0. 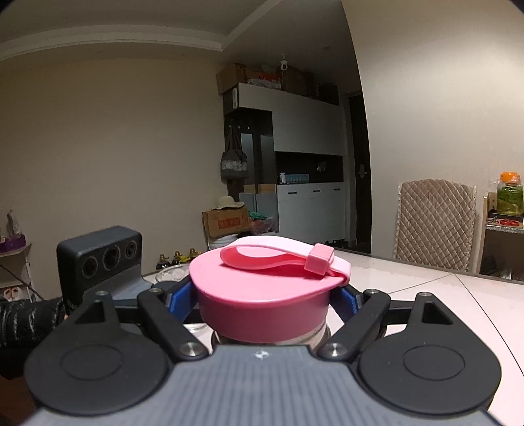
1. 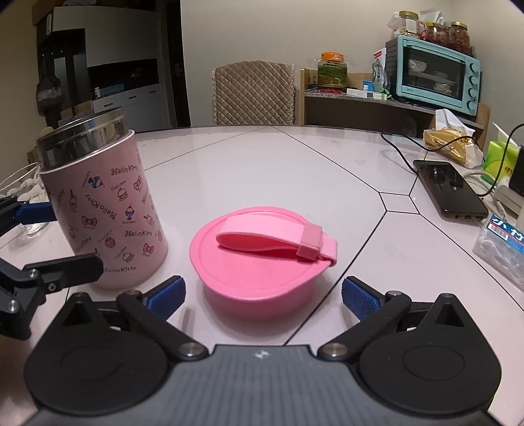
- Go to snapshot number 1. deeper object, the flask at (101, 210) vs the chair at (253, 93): The chair.
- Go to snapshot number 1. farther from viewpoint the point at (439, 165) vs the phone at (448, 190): The point at (439, 165).
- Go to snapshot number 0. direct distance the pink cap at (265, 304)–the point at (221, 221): 2.05 metres.
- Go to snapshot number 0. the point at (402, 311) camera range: 0.08 metres.
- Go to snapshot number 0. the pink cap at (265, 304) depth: 0.09 metres.
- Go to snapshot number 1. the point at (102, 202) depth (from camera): 0.13 metres.
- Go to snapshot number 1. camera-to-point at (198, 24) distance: 1.01 metres.
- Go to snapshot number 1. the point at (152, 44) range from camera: 1.87 metres.
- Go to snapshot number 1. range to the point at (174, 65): 2.03 metres.
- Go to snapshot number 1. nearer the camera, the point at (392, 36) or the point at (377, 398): The point at (377, 398).
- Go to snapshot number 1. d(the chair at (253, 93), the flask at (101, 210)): 1.10 metres.
